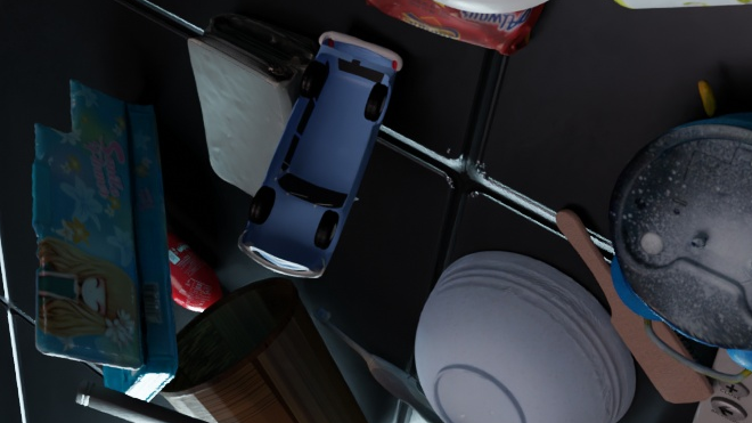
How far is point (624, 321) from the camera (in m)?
0.620
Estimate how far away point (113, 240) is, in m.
0.738
